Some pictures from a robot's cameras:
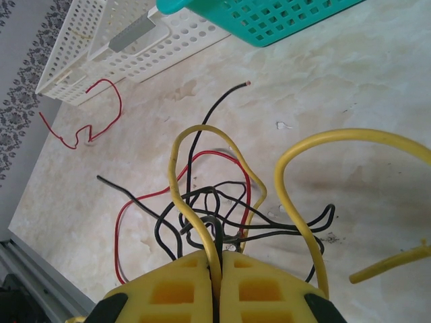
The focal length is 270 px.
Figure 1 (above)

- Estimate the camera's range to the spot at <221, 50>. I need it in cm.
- Around 32.1 centimeters.
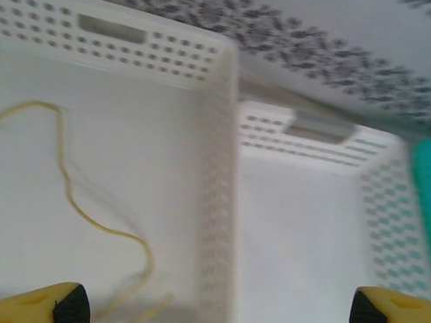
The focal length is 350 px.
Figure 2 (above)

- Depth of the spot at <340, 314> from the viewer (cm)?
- 36.3 centimeters.
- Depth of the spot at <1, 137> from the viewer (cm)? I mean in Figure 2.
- The depth is 32.8 centimeters.
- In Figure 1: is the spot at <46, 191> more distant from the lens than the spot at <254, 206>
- yes
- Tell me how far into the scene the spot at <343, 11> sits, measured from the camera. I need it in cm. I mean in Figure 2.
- The camera is 36.7 centimeters from the spot at <343, 11>.
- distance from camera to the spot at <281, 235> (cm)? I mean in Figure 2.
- 38.1 centimeters from the camera.
